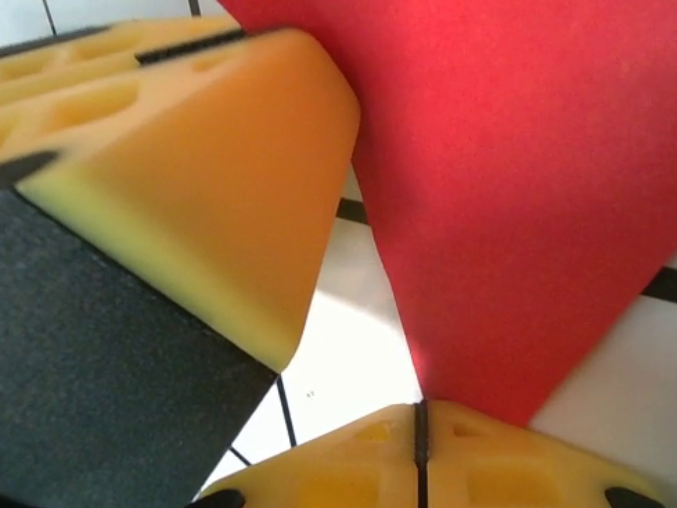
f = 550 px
What is the Euclidean distance from the gripper fingertips to the red paper at (569,64)? approximately 6.6 centimetres
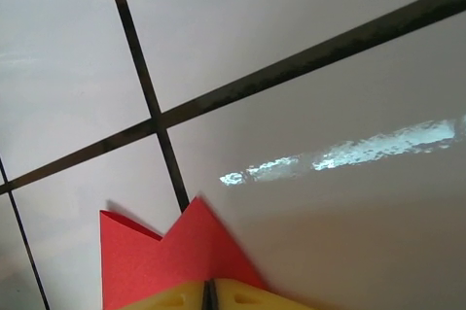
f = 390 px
What is the Euclidean distance from the gripper fingertips to the red paper at (142,265)? approximately 2.5 centimetres
